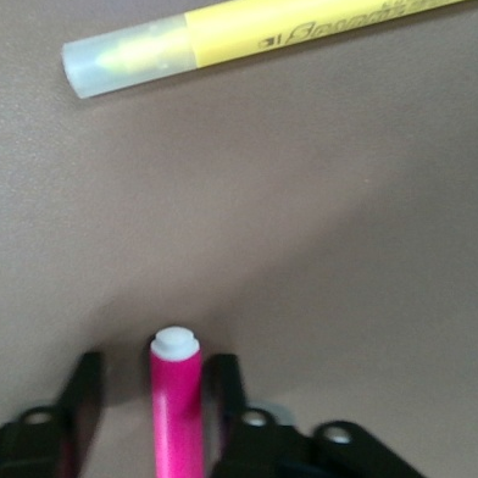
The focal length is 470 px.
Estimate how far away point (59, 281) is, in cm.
15.0
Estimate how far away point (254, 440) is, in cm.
10.8
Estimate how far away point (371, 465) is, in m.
0.10
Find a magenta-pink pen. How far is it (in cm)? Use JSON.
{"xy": [176, 357], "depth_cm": 14.3}
